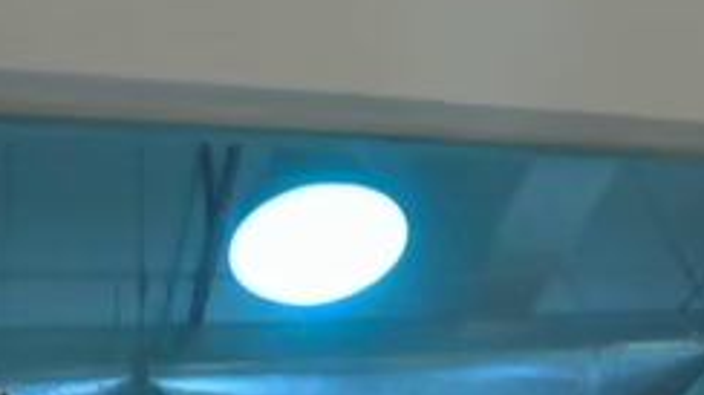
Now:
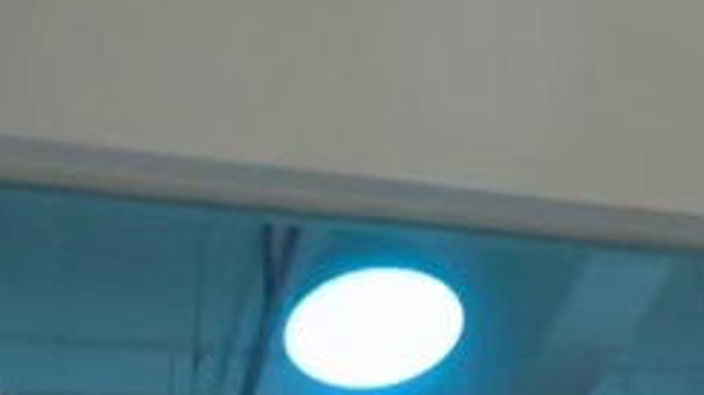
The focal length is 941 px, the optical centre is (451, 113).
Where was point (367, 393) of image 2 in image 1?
[317, 309]
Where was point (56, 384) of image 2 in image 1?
[0, 318]
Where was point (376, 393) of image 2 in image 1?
[325, 308]
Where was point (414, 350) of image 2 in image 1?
[360, 264]
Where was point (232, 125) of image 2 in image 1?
[160, 44]
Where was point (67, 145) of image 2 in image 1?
out of view
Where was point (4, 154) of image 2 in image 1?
out of view
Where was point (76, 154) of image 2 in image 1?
out of view
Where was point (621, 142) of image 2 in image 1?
[557, 47]
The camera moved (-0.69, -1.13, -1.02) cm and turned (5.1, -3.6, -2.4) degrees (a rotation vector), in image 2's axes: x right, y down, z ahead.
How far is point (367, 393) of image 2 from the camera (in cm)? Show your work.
Match in image 1: (317, 309)
Lens distortion: small
Without the rotation = (317, 309) rotated by (-5.1, 3.6, 2.4) degrees = (365, 392)
Disparity in x = 365 - 367 = -2 px, too small to triangulate
Depth by eye ≈ 262.0 cm
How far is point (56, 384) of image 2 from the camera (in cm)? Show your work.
Match in image 1: (0, 318)
Lens distortion: small
Without the rotation = (0, 318) rotated by (-5.1, 3.6, 2.4) degrees = (52, 383)
Disparity in x = 52 - 56 = -4 px, too small to triangulate
Depth by eye ≈ 244.2 cm
